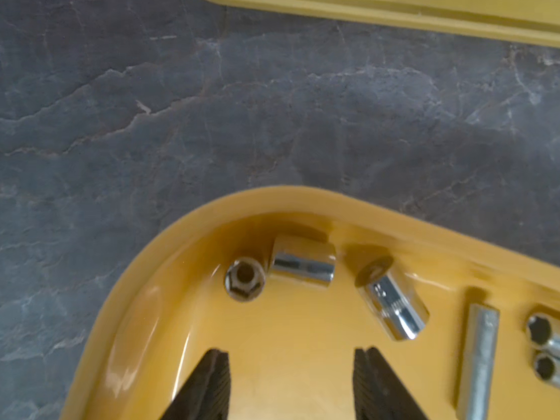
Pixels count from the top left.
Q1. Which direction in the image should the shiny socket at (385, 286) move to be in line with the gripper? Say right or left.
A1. left

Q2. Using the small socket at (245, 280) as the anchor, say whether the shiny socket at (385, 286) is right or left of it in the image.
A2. right

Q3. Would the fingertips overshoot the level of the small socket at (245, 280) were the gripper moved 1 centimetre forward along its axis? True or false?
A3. false

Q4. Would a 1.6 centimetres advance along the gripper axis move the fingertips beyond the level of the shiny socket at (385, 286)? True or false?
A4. false

